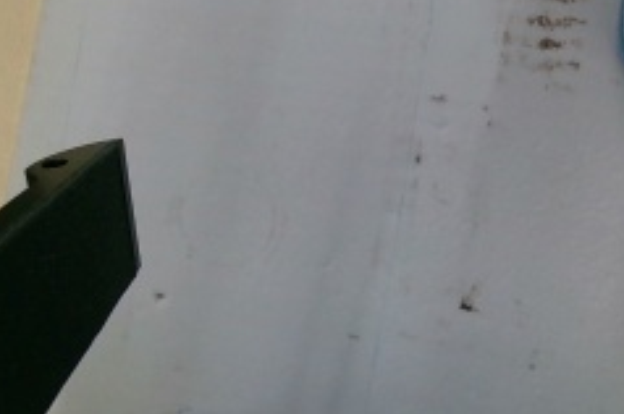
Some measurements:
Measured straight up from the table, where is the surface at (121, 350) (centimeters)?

0.0

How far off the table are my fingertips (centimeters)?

17.2

